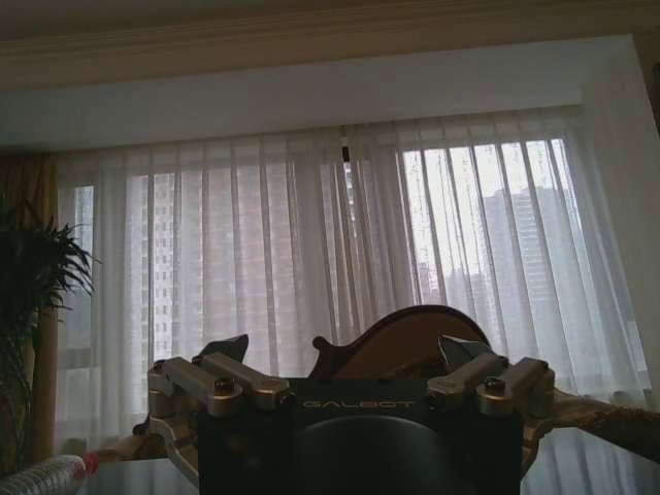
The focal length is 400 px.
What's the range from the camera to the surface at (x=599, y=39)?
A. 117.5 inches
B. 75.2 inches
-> B
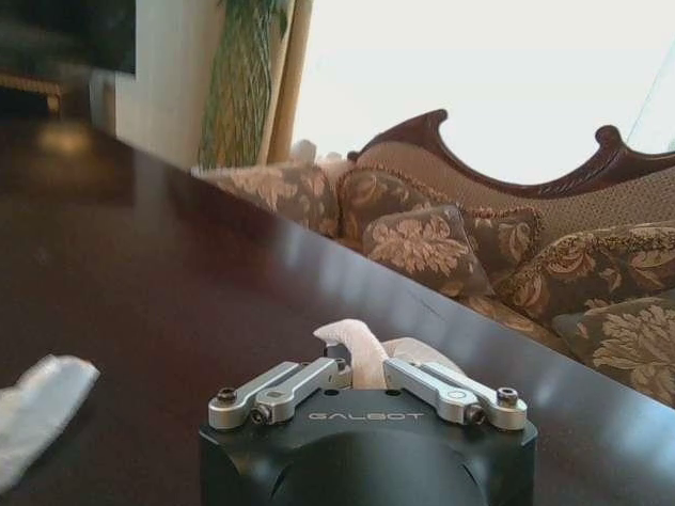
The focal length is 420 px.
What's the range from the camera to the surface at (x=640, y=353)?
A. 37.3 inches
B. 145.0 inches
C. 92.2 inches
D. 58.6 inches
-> A
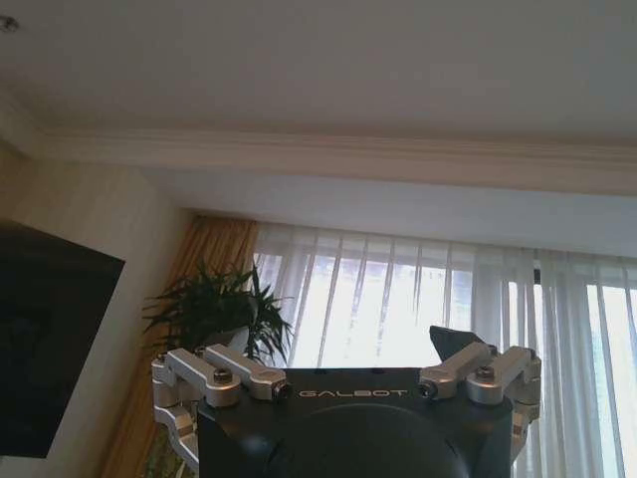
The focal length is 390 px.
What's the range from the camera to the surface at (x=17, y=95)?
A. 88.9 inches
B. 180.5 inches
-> A
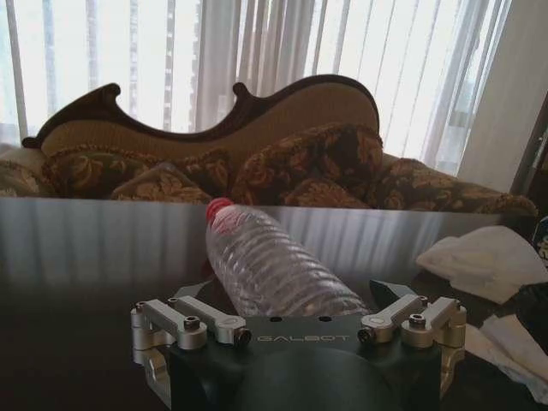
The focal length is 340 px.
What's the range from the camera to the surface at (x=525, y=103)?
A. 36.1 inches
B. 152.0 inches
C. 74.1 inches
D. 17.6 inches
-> C
